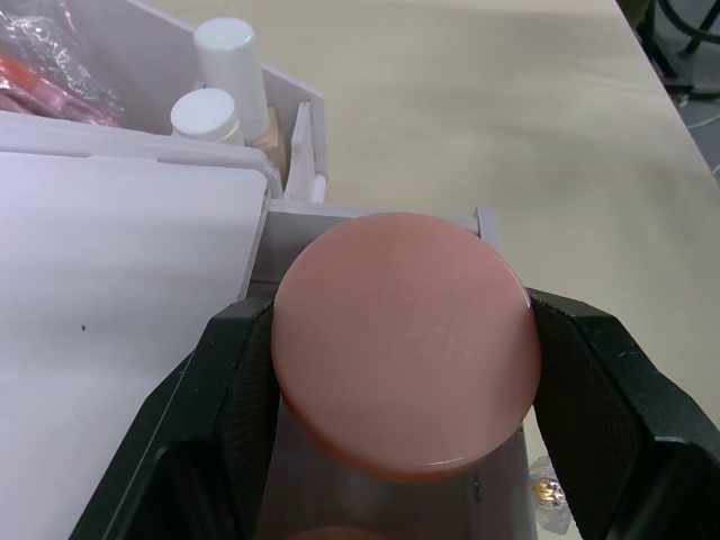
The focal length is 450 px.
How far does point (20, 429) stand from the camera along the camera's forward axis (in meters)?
0.081

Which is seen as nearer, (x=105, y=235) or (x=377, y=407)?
(x=377, y=407)

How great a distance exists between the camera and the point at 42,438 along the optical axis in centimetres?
8.0

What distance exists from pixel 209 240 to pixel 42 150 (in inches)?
2.47

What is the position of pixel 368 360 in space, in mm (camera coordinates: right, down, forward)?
(2, 18, 84)

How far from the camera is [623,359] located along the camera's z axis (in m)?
0.067

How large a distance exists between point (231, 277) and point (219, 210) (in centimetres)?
2.3

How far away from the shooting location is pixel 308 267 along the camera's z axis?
97 millimetres

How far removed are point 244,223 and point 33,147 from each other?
7.0 cm

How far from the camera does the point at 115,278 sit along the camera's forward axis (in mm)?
101

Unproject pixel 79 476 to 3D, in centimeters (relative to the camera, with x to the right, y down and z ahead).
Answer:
(-4.8, 3.6, 7.6)

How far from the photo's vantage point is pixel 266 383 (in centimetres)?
8.6

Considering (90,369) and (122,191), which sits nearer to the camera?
(90,369)

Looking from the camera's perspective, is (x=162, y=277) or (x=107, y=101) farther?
(x=107, y=101)

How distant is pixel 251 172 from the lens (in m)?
0.120

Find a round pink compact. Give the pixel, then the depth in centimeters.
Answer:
(405, 343), 8.6 centimeters

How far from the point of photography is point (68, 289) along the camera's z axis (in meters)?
0.099

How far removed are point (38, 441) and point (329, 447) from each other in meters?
0.053
